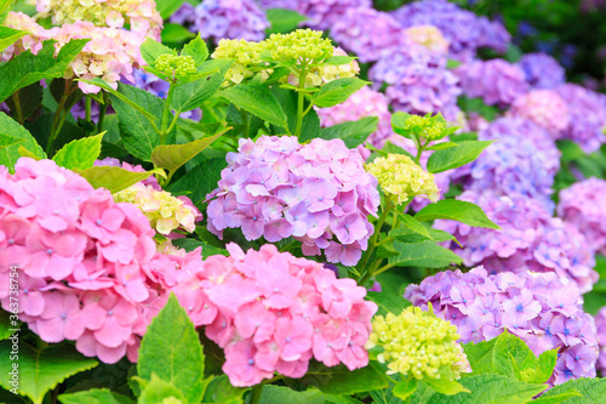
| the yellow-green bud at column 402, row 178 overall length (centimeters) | 7 |
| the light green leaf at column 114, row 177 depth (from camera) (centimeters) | 75 |
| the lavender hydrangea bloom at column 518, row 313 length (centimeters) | 19 |
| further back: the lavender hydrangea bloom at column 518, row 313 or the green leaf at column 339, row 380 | lavender hydrangea bloom |
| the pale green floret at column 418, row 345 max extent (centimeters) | 8 |
